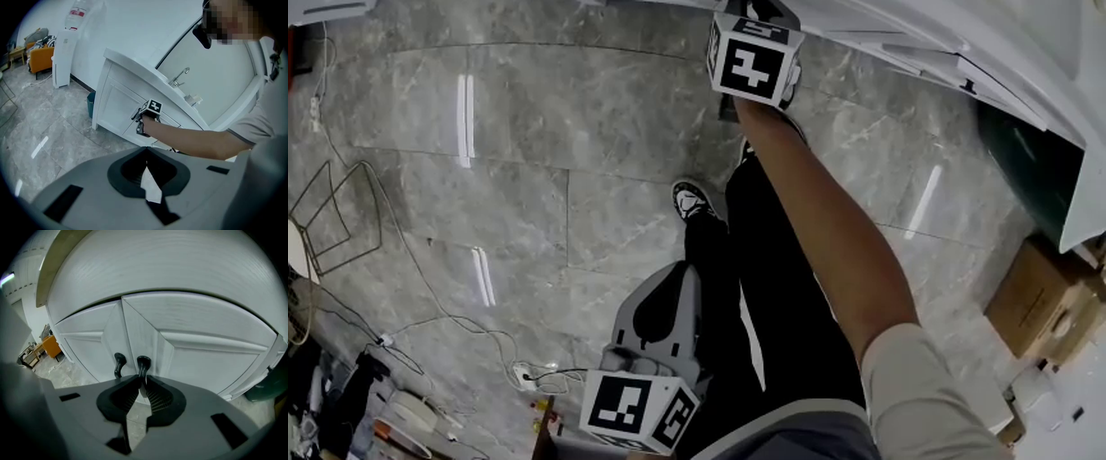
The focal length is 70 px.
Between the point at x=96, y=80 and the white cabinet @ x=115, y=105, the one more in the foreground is the white cabinet @ x=115, y=105.
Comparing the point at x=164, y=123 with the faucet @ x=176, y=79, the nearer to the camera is the point at x=164, y=123.
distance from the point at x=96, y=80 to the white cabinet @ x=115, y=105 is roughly 78.0 centimetres
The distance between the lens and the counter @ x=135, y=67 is 26.6 centimetres.
